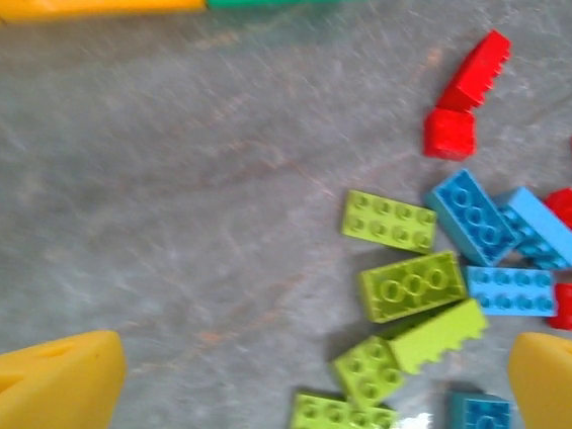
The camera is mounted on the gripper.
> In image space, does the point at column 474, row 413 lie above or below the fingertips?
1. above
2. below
2
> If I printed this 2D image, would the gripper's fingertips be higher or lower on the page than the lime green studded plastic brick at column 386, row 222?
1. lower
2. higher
1
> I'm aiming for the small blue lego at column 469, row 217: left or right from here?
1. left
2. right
2
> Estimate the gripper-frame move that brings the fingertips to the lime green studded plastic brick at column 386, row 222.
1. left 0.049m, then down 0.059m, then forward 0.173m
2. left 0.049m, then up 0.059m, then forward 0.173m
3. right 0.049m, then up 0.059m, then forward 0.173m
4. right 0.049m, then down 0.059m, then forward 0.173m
4
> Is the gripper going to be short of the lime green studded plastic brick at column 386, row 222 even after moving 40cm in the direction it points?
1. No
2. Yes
1
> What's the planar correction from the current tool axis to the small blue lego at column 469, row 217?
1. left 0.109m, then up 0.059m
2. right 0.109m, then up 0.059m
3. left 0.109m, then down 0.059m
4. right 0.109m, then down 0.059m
4
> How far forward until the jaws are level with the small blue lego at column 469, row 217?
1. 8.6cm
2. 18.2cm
2
